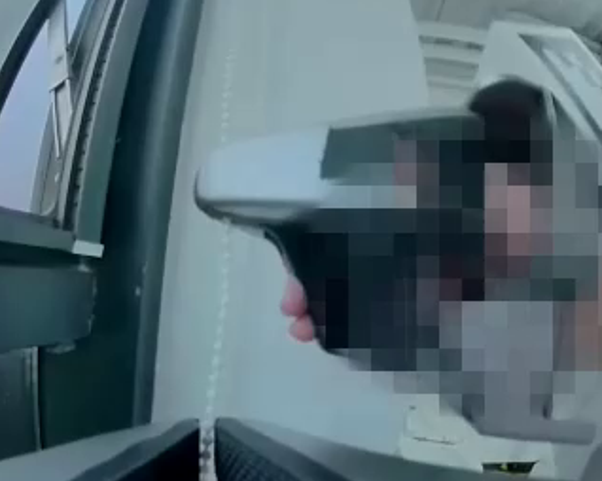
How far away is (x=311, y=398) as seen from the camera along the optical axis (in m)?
0.223

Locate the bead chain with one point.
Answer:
(222, 285)

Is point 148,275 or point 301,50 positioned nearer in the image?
point 148,275

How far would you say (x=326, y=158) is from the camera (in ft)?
0.317

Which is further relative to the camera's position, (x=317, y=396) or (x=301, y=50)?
(x=301, y=50)

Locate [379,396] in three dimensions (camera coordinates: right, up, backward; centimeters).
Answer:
(7.1, -12.4, -22.1)

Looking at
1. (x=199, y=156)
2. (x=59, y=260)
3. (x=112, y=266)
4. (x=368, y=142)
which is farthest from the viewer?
(x=199, y=156)

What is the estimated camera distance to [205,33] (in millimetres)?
282

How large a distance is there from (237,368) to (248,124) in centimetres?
22.5

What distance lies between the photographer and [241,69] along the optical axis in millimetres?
271

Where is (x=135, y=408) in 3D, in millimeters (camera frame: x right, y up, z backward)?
(-138, -148, -192)

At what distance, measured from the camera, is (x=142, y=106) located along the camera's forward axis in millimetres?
231

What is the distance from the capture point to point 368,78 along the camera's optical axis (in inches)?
10.23

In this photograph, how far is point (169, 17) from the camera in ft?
0.809

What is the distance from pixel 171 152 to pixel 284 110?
0.368ft

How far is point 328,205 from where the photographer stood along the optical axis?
0.097m

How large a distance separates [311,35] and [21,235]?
1.028ft

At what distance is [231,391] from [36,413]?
0.764 feet
